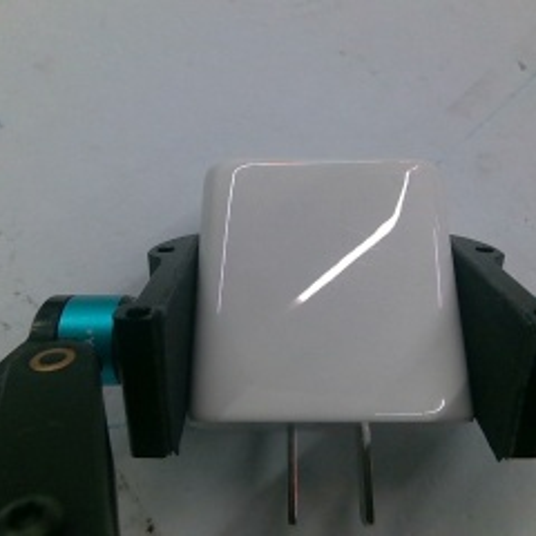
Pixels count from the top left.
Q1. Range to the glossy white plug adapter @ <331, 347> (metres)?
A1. around 0.073 m

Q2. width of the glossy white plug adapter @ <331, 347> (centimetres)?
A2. around 4.1 cm

